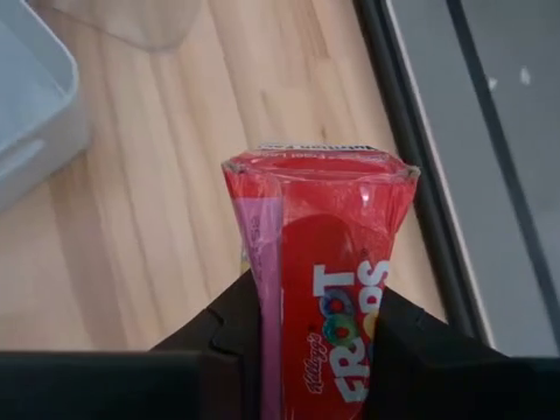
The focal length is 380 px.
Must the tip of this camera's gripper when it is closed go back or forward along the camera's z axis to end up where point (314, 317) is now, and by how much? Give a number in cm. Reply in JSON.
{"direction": "back", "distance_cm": 3.3}

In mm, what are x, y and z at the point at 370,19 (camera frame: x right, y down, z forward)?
(82, -172, 343)

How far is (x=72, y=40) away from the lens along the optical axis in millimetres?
280

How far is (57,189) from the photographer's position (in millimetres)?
260

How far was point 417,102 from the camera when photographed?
0.335m

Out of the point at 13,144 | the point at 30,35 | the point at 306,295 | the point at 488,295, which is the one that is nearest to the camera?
the point at 306,295

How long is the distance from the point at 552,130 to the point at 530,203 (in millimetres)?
344

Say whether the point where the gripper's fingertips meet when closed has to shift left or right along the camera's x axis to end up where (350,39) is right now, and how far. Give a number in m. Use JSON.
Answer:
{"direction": "right", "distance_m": 0.055}

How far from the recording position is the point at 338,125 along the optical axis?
12.88 inches

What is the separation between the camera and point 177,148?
0.287m

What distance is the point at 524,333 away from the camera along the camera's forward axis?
4.413 ft

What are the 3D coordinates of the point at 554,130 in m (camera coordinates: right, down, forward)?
(1.114, -0.323, 1.539)

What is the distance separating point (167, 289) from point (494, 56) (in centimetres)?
169.7

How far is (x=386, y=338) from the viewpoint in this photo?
6.8 centimetres

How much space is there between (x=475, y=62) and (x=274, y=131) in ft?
4.906

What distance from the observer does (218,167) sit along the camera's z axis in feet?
0.961

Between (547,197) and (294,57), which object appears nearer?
(294,57)

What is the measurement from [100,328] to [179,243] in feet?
0.253

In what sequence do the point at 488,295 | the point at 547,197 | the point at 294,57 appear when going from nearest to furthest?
the point at 294,57 < the point at 488,295 < the point at 547,197

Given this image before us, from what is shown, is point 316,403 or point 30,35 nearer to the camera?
point 316,403

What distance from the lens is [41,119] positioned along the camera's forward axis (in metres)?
0.190

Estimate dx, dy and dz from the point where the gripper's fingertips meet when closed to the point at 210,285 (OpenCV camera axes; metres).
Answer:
(-0.060, 0.036, 0.167)

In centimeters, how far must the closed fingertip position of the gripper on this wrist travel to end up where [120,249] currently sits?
19.7

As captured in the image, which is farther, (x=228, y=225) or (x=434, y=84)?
(x=434, y=84)

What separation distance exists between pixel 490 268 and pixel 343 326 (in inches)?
58.51

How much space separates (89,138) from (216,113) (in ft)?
0.312

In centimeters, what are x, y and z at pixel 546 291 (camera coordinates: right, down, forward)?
(98.8, 30.1, 140.2)
